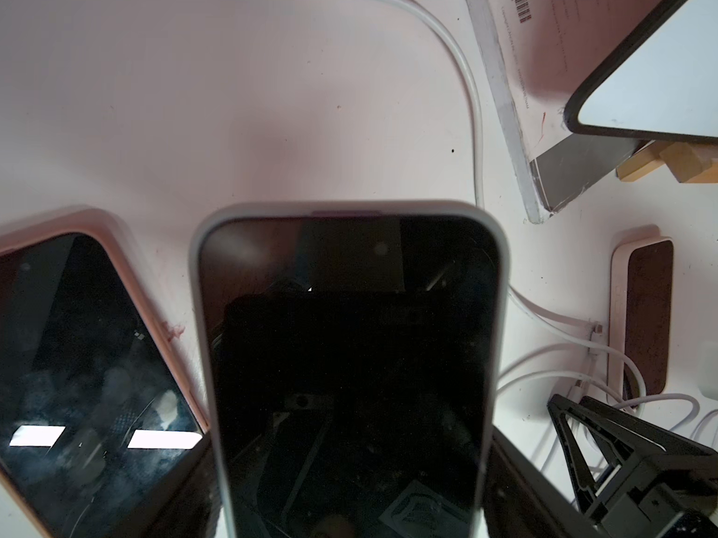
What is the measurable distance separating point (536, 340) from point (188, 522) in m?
0.263

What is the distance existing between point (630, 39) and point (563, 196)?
0.117 meters

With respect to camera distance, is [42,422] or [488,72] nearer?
[42,422]

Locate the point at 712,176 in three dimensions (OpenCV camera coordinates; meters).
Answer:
(0.254, -0.063, 0.230)

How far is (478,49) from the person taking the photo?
0.666ft

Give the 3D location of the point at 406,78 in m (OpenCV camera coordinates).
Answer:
(0.028, -0.107, 0.187)

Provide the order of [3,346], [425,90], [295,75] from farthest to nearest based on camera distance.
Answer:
[425,90]
[295,75]
[3,346]

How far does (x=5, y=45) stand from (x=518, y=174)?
0.909 feet

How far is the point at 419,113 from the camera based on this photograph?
0.193m

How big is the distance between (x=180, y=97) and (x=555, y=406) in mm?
332

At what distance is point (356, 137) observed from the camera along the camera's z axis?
0.589 feet

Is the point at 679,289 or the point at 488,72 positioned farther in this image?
the point at 679,289

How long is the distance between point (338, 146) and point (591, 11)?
204mm

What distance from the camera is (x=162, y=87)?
141mm

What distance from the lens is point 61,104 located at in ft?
0.421

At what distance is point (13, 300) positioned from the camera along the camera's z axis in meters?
0.122

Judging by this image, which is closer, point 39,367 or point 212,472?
point 212,472

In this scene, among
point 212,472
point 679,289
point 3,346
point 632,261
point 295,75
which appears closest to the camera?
point 212,472

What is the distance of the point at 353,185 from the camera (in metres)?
0.183

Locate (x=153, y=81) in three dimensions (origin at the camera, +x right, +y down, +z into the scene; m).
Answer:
(-0.094, -0.081, 0.140)

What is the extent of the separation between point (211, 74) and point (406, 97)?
10.8 centimetres

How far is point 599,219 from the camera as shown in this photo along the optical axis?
27.1 centimetres

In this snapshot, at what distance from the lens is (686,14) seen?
124mm
